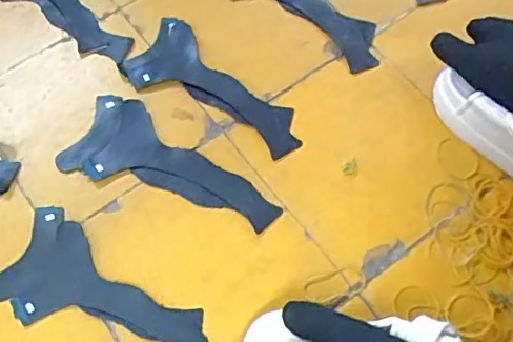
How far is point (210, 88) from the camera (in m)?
0.629
